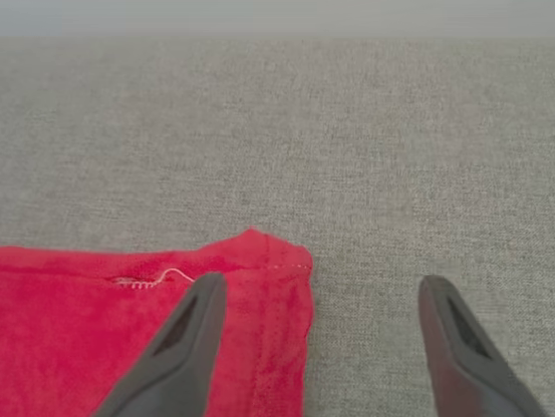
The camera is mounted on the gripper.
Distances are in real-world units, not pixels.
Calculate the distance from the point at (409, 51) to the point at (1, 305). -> 239 millimeters.
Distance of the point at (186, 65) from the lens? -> 291 millimeters.
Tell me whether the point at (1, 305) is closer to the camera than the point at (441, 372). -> No.
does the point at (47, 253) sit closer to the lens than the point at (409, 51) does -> Yes.
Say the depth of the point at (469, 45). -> 280 millimeters.
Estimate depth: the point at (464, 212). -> 207 millimeters.
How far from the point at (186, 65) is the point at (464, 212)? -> 179 millimeters.
